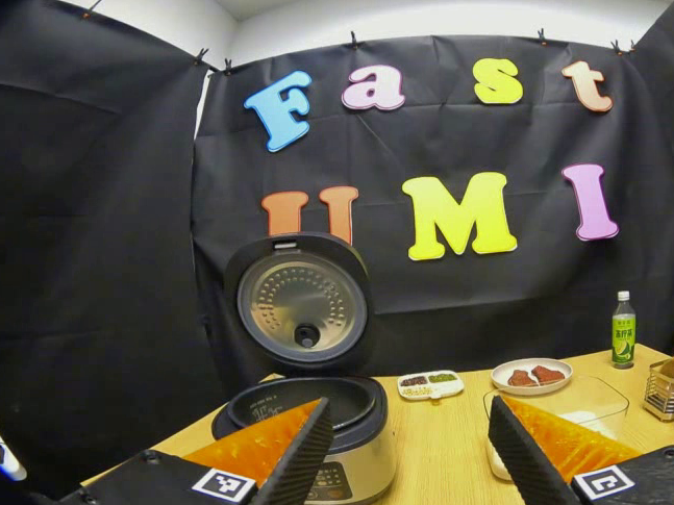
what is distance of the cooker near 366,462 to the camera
29 cm.

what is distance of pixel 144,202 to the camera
93 cm.

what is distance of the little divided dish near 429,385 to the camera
69 cm.

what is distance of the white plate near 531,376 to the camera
62 cm.

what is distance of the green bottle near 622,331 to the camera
51 cm.

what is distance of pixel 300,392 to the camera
47 cm.

